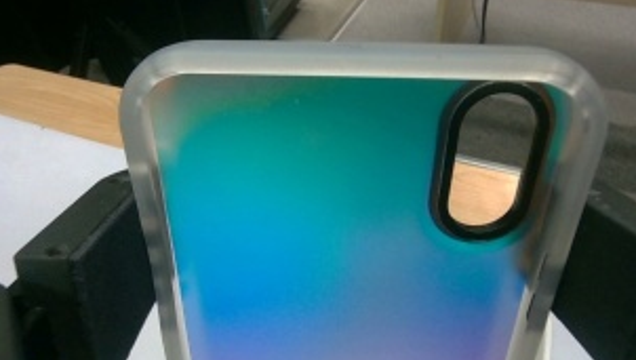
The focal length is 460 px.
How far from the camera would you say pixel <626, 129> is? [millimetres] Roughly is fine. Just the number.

1384

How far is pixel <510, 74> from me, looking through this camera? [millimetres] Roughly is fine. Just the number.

70

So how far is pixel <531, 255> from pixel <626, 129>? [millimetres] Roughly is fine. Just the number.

1581

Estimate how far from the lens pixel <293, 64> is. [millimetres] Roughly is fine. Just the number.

70

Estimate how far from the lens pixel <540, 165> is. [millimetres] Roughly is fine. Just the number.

76

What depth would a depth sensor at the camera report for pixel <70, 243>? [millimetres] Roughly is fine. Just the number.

69

